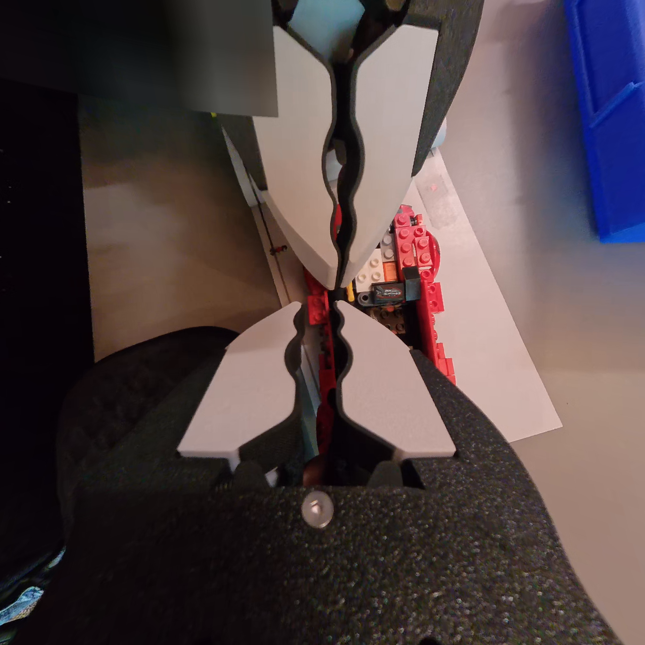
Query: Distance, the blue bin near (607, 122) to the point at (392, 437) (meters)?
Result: 0.194 meters
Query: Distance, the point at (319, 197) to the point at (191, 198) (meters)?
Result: 0.122 meters
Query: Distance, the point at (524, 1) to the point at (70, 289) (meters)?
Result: 0.359 meters
